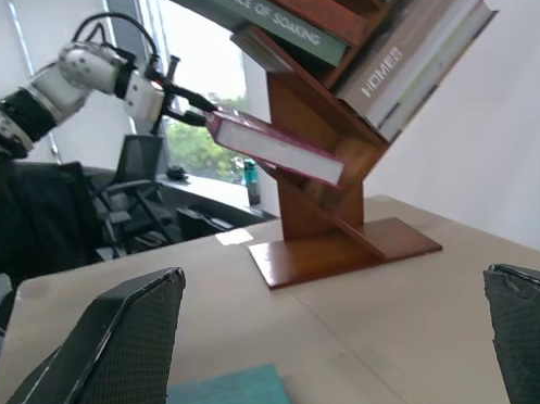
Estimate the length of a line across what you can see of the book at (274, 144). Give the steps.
Actual size: about 19.2 cm
Endpoints: (207, 120), (343, 169)
Apparent size = sqrt((343 - 207)^2 + (169 - 120)^2) = 145 px
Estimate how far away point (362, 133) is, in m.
0.58
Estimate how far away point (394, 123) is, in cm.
56.4
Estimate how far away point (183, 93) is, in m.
0.52
